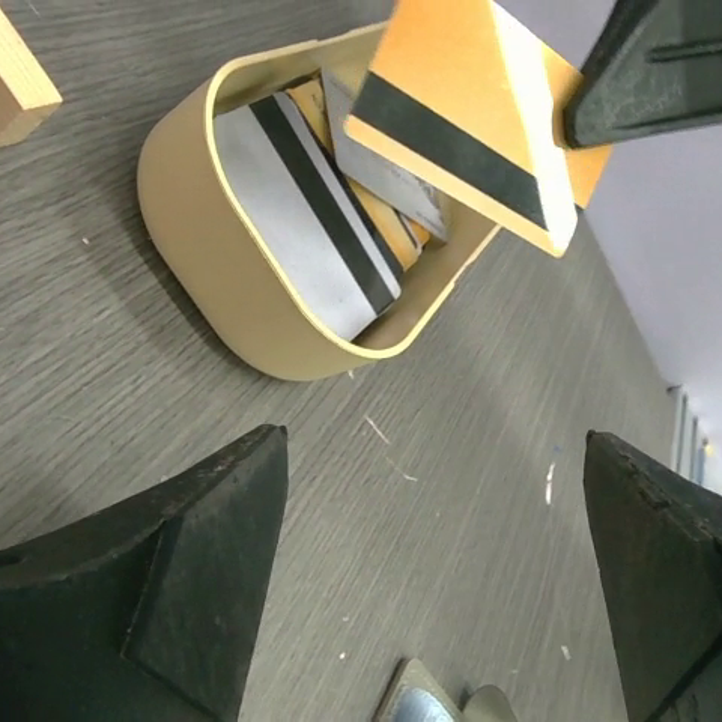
Test item: indicate whether the oval beige tray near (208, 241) is located left or right of the gripper.
Answer: Left
How far in front of the end effector tip, along its axis, is the oval beige tray?
Answer: 0.062 m
